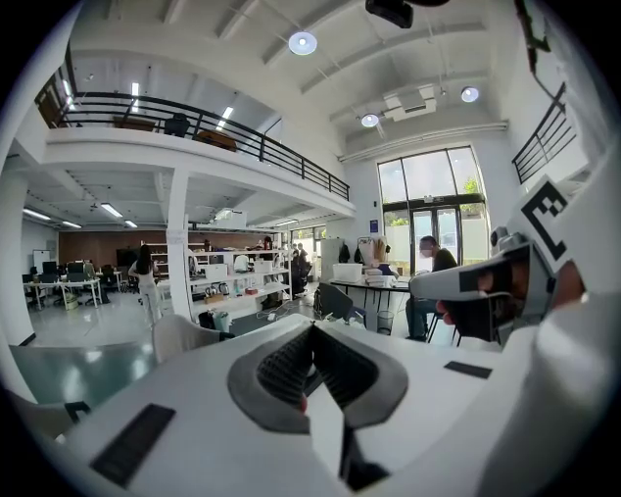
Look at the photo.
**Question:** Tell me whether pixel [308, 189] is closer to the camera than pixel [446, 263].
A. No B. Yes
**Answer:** A. No

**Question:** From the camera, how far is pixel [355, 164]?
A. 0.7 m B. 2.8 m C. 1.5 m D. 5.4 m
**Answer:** D. 5.4 m

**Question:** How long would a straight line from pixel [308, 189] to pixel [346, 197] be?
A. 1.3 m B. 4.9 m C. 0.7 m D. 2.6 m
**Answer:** D. 2.6 m

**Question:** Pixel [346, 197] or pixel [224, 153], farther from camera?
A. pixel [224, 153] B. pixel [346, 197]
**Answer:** B. pixel [346, 197]

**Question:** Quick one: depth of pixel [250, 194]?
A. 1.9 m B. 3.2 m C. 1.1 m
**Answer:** B. 3.2 m

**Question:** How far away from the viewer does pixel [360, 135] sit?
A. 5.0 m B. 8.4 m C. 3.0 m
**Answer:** A. 5.0 m

